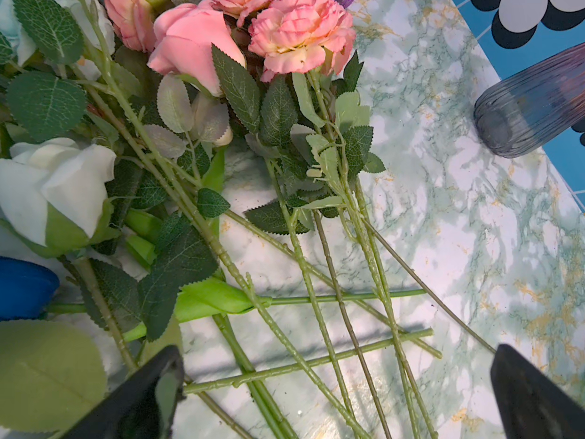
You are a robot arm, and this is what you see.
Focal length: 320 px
Operator: The white rosebud seen at [57, 173]: left or right of the hand?
Robot: left
Operator: Forward distance along the approach axis, fingertips to the white rosebud seen at [57, 173] in centimeters? No need to be exact. Say it as you would aloud.
Robot: nine centimetres
Operator: How should the TCP move vertically in its camera image, up or down, to point straight at the white rosebud seen at [57, 173]?
Robot: up
